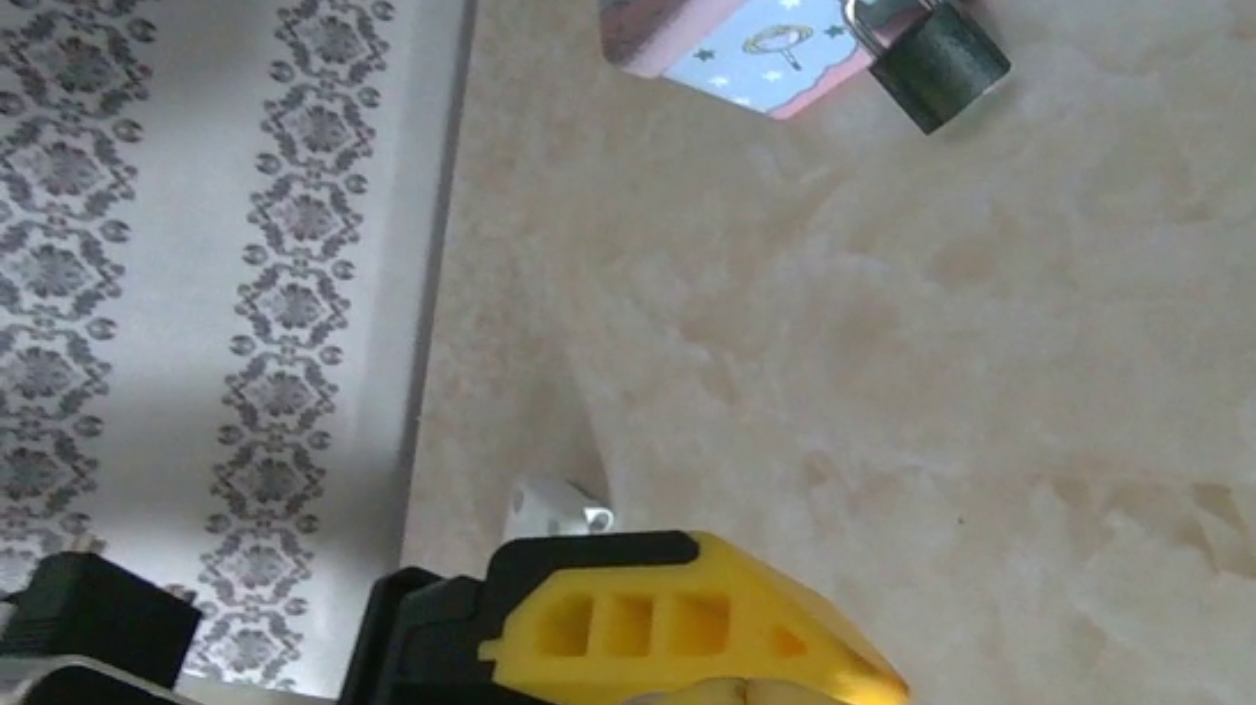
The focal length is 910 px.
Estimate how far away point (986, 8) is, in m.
0.274
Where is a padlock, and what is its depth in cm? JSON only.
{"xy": [942, 60], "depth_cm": 26.0}
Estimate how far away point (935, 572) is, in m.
0.270
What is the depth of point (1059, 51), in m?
0.254
